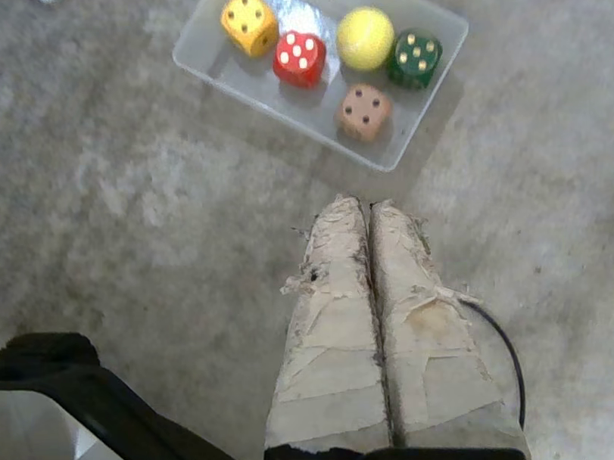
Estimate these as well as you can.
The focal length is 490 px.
Q: Checking: how far is the point at (133,48) from my camera right now, in meters? Leave out the unit.
A: 0.603
Q: Find the depth of the point at (214,194). (in meters) Leave out the unit.
A: 0.585
Q: Estimate the distance between the camera and the point at (475,85). (in meters) Leave out the unit.
A: 0.563
Q: Where along the depth axis is the point at (52,354), counting from the camera, in meters? Leave out the unit.
A: 0.495
Q: How much distance separates the camera from the point at (570,314), in meters? Leave out the unit.
A: 0.540
Q: What's the z-distance of the point at (9,148) from the camera, in meters? Leave out the unit.
A: 0.610
Q: how far is it the point at (9,148) to the point at (475,85)
(in meters) Leave out the unit.
A: 0.563
Q: I want to know how far the point at (1,186) is from the camera. (in meters) Leave out the unit.
A: 0.609
